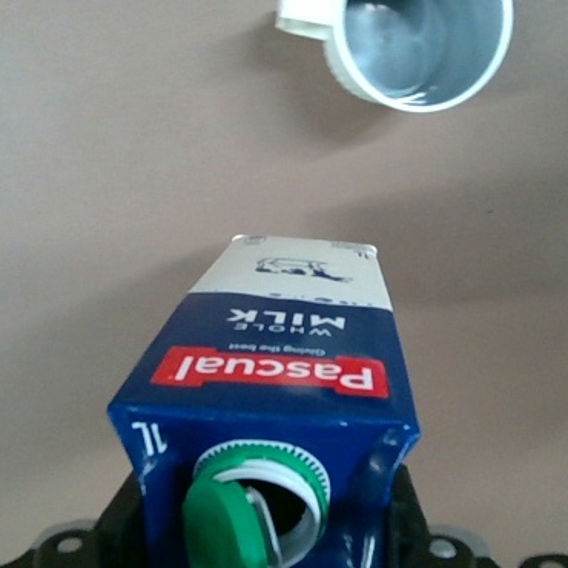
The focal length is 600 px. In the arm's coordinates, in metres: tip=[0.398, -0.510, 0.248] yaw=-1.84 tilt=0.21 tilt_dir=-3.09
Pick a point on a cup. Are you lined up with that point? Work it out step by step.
Cup: pixel (415, 26)
Going straight down, the gripper lands at: (271, 512)
Error right in the image ≈ 0.096 m
Error up in the image ≈ 0.155 m
Image right, in the arm's axes = (cos(yaw), sin(yaw)) = (cos(-1.84), sin(-1.84)) = (-0.266, -0.964)
Image up, in the arm's axes = (-sin(yaw), cos(yaw)) = (0.964, -0.266)
Move = error right × image right + error up × image up = 0.096 × (-0.266, -0.964) + 0.155 × (0.964, -0.266) = (0.124, -0.134) m
Target = tip + move = (0.398, -0.510) + (0.124, -0.134) = (0.522, -0.644) m
Length of the move = √(0.124² + (-0.134)²) = 0.183 m
Lined up (within 0.02 m)? 0.183 ≥ 0.02, so no
